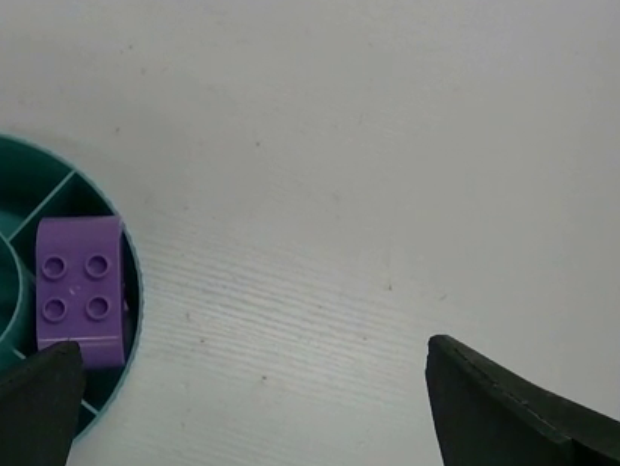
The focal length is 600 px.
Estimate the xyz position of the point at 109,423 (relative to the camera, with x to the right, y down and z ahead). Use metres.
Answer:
(-0.108, 0.102, 0.309)

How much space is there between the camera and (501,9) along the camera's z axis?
18.74 inches

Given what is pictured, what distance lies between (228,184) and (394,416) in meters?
0.173

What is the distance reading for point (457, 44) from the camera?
453 mm

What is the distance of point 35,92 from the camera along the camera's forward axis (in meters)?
0.352

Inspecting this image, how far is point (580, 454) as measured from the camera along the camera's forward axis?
7.5 centimetres

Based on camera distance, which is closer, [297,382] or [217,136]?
[297,382]

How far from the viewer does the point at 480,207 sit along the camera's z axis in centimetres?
41.6

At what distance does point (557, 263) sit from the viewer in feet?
1.379

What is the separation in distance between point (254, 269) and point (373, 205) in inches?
3.60

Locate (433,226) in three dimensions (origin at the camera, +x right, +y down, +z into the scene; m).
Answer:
(0.081, -0.003, 0.401)

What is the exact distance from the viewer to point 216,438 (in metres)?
0.322

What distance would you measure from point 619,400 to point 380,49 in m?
0.290

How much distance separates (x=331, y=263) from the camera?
1.223 ft

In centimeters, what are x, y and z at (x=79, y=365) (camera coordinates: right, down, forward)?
(-5.7, 3.3, 14.3)

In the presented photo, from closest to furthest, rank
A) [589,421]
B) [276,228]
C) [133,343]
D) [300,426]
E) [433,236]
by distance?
[589,421]
[133,343]
[300,426]
[276,228]
[433,236]

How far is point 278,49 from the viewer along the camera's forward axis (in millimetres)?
409

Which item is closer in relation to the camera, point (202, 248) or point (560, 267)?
point (202, 248)

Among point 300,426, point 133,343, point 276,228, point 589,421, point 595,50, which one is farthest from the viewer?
point 595,50

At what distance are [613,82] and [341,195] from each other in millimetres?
255

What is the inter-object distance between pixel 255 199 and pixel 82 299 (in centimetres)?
16.6

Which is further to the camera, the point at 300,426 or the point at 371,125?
the point at 371,125

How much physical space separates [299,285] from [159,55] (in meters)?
0.172
